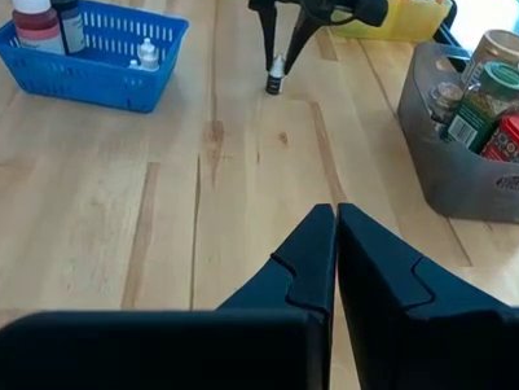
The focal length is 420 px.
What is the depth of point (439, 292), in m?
0.062
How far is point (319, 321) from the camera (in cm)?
3.7
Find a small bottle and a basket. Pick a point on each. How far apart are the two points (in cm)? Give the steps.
Small bottle: at (34, 14), depth ≈ 35.8 cm
Basket: at (91, 77), depth ≈ 38.3 cm
Difference in the image plane ≈ 6.1 cm
Depth difference = 38.3 − 35.8 = 2.5 cm
Distance = √(difference in the image plane² + depth difference²) = √(6.1² + 2.5²) = 6.6 cm
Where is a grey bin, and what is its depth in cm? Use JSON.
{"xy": [484, 189], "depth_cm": 36.4}
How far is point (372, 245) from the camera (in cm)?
8.0
